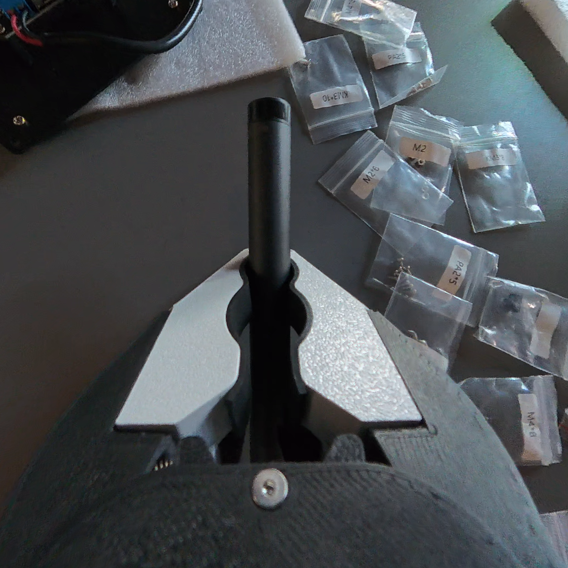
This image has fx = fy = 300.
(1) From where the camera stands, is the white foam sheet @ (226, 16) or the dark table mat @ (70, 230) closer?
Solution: The dark table mat is closer to the camera.
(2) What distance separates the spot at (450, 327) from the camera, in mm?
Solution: About 155 millimetres.
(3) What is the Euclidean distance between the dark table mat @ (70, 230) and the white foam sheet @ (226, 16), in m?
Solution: About 0.15 metres.
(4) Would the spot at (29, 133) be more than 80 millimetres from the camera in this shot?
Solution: yes
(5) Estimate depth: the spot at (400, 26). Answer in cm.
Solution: Approximately 18 centimetres.
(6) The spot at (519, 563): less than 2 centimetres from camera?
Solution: no
